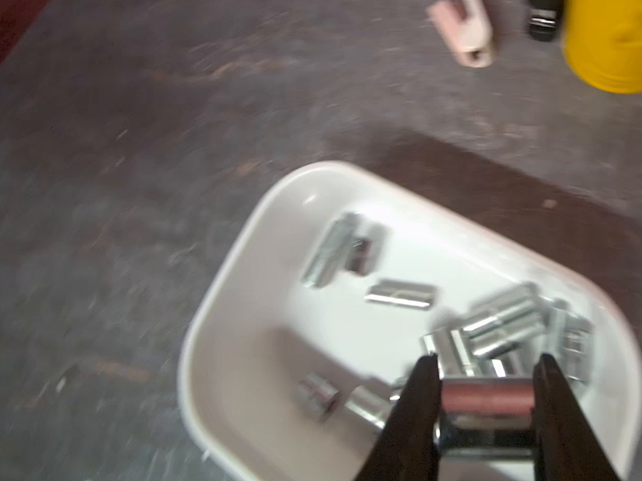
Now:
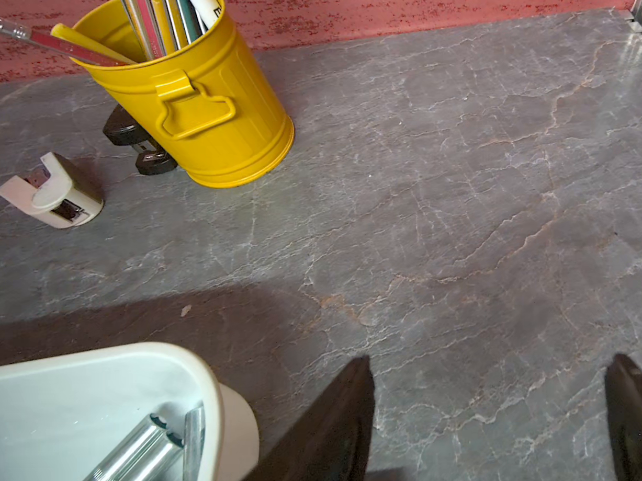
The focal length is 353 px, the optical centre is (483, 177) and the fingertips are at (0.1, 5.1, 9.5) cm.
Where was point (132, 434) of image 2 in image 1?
[514, 296]
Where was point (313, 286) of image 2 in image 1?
out of view
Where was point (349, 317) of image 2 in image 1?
out of view
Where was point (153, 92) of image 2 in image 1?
out of view
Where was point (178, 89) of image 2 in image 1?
out of view
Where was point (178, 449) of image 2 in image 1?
[543, 330]
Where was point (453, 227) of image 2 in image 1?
out of view
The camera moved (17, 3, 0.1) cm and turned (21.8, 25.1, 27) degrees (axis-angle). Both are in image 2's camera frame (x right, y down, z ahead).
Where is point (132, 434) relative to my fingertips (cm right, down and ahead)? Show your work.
Match in image 1: (514, 296)
Lens distortion: small
With the camera's turn undone = (514, 296) rotated by (-21.8, -25.1, -27) degrees = (452, 483)
Shift in x = 452 - 132 = 320 px
Pixels from centre = 452 - 483 = -31 px
Depth = (focal length · move right - pixels from centre · move ahead) / shift = (353 · 17 - (-31) · 0.1) / 320 = (6001 - (-3.1)) / 320 = 6004.1 / 320 = 18.8 cm
Right of the camera ≈ -18.8 cm
Down from the camera ≈ 12.9 cm
From the fingertips = (right, down, depth) - fingertips = (-18.8, 12.9, 18.8) - (0.1, 5.1, 9.5) = (-18.9, 7.8, 9.3) cm
Is that point where the fingertips would close? no
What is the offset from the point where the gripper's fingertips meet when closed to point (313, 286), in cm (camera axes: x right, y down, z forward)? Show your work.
Match in image 1: out of view, so can't triangulate
Estimated depth ≈ 25.0 cm
Right of the camera ≈ -12.1 cm
Down from the camera ≈ 7.3 cm
From the fingertips = (right, down, depth) - fingertips = (-12.1, 7.3, 25.0) - (0.1, 5.1, 9.5) = (-12.2, 2.2, 15.5) cm
Is that point where the fingertips would close? no
